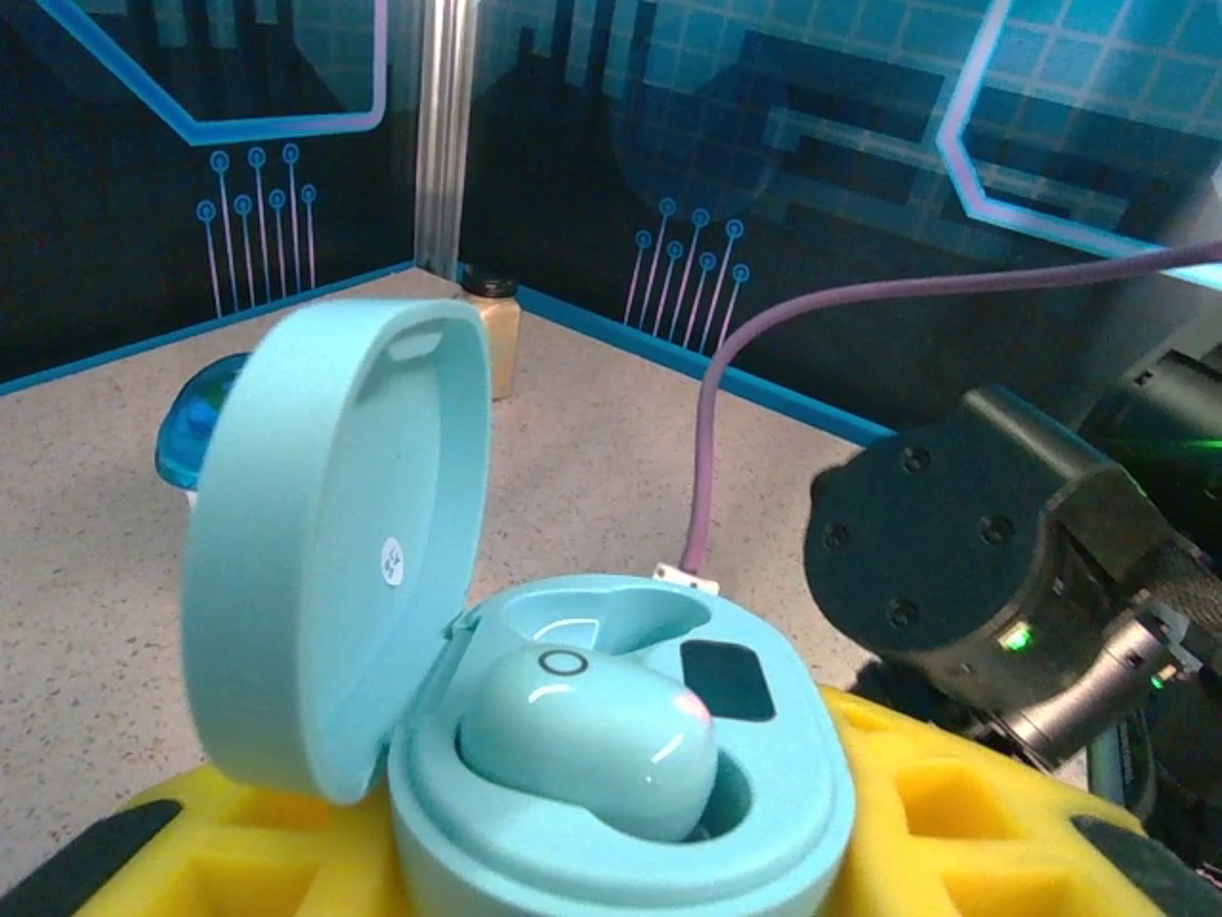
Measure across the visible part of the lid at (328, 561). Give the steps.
Physical span ≈ 3.7 cm
Edge pixels: (281, 787), (384, 301)
Apparent span = √((384 − 281)² + (787 − 301)²) = 497 px
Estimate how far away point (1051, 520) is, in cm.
15.4
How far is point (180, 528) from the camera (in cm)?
43.1
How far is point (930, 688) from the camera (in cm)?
22.1
